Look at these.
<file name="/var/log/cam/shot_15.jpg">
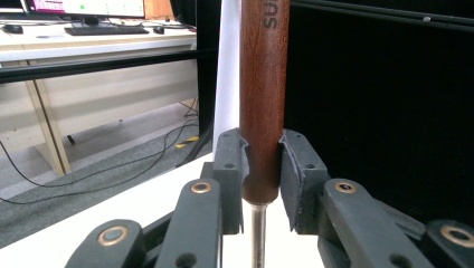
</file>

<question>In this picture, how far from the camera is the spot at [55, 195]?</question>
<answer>1.27 m</answer>
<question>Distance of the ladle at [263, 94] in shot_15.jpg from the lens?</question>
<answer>0.09 m</answer>
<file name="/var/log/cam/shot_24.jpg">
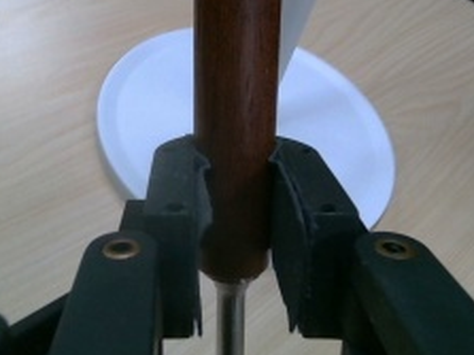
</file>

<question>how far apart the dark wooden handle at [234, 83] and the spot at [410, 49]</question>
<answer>0.42 m</answer>
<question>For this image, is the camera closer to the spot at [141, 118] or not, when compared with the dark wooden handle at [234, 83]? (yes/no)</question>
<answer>no</answer>
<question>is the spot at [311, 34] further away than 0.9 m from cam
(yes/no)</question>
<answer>no</answer>
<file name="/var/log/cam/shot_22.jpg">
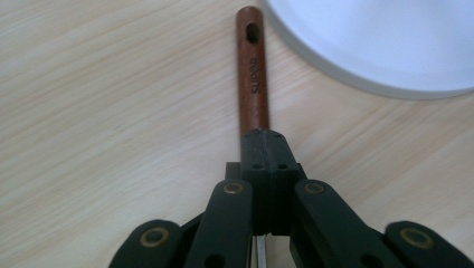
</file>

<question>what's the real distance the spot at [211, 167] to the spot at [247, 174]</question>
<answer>0.06 m</answer>
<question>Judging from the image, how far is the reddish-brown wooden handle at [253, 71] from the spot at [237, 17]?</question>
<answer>0.04 m</answer>
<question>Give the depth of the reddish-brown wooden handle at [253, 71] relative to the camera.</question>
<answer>0.14 m</answer>
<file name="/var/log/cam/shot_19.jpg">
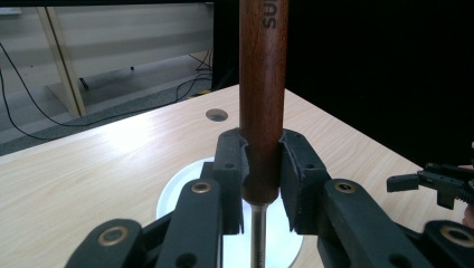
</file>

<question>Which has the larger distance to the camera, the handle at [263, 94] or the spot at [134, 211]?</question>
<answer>the spot at [134, 211]</answer>
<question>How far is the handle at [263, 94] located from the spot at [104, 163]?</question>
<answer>0.38 m</answer>
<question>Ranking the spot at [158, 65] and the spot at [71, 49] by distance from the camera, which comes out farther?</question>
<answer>the spot at [158, 65]</answer>
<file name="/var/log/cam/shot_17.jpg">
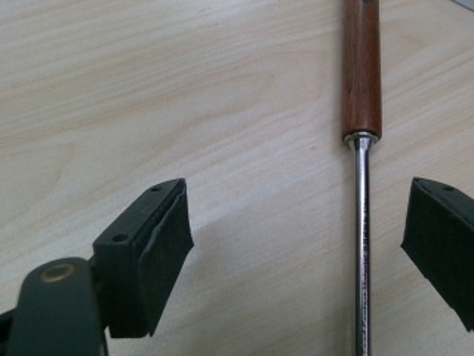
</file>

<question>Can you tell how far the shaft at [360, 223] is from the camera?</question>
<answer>0.13 m</answer>
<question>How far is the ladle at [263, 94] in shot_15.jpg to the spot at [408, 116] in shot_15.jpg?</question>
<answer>1.20 m</answer>
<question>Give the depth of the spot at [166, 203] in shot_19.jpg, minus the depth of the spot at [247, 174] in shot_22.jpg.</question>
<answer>0.26 m</answer>
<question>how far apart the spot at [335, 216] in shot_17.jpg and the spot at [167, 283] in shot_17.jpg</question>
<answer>0.08 m</answer>
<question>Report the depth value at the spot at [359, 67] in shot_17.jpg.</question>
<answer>0.14 m</answer>
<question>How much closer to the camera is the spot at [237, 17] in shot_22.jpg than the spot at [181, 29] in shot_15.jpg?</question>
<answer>1.66 m</answer>
